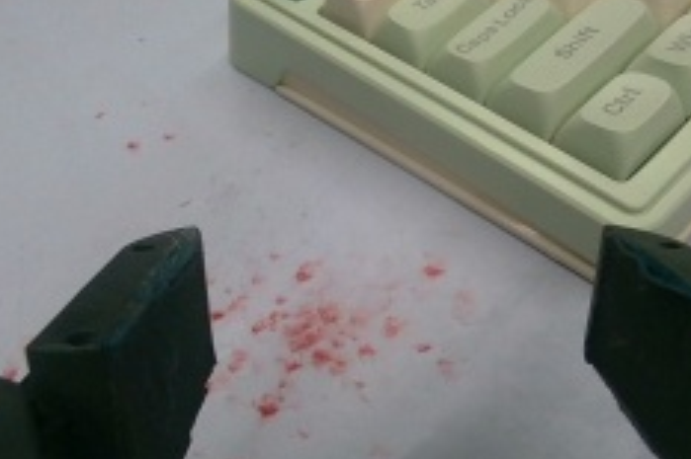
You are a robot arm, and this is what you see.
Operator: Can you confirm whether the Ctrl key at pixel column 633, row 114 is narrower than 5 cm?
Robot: yes
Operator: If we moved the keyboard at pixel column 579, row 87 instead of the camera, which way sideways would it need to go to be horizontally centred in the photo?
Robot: left
